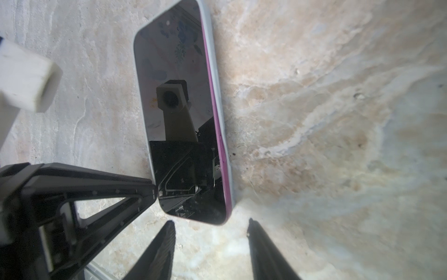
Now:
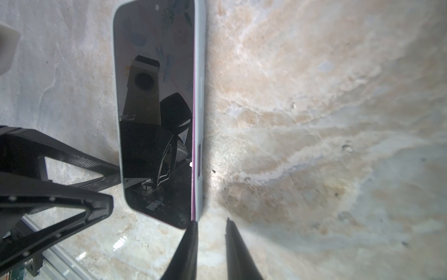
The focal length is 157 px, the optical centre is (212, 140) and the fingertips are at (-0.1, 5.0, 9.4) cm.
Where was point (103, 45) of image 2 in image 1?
[121, 69]
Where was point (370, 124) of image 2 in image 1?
[376, 67]
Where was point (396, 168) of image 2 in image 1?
[414, 102]
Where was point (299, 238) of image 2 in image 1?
[332, 201]
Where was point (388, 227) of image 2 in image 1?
[424, 165]
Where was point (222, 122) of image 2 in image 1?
[234, 105]
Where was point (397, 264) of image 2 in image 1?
[445, 204]
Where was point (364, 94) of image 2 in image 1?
[362, 41]
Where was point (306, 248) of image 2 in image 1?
[342, 210]
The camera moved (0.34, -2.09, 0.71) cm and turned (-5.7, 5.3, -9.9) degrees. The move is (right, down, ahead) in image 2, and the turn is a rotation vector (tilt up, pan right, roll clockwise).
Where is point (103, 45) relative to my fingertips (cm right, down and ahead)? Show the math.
Match in image 1: (121, 69)
Lens distortion: small
With the camera's turn undone = (121, 69) rotated by (5.7, -5.3, 9.9) degrees = (111, 26)
Shift in y = 26 − 45 = -19 px
Pixels from centre = 26 − 140 = -114 px
Depth = (focal length × move down − pixels from centre × move ahead) / shift = (157 × (-2.09) − (-114) × 0.71) / (-19) = (-328.13 − (-80.94)) / (-19) = -247.19 / (-19) = 13.0 cm
Right of the camera ≈ -9.0 cm
Down from the camera ≈ -7.4 cm
Offset = (right, down, depth) − fingertips = (-9.0, -7.4, 13.0) − (-0.1, 5.0, 9.4) = (-8.9, -12.4, 3.6) cm
Between the fingers? no
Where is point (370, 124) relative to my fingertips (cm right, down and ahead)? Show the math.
Match in image 1: (376, 67)
Lens distortion: small, but non-square pixels can throw off triangulation
Depth by eye ≈ 7.6 cm
Right of the camera = (x − centre x) × depth / focal length = (370 − 212) × 7.6 / 157 = 7.6 cm
Down from the camera = (y − centre y) × depth / focal length = (124 − 140) × 7.6 / 157 = -0.8 cm
Offset = (right, down, depth) − fingertips = (7.6, -0.8, 7.6) − (-0.1, 5.0, 9.4) = (7.7, -5.8, -1.8) cm
Between the fingers? no
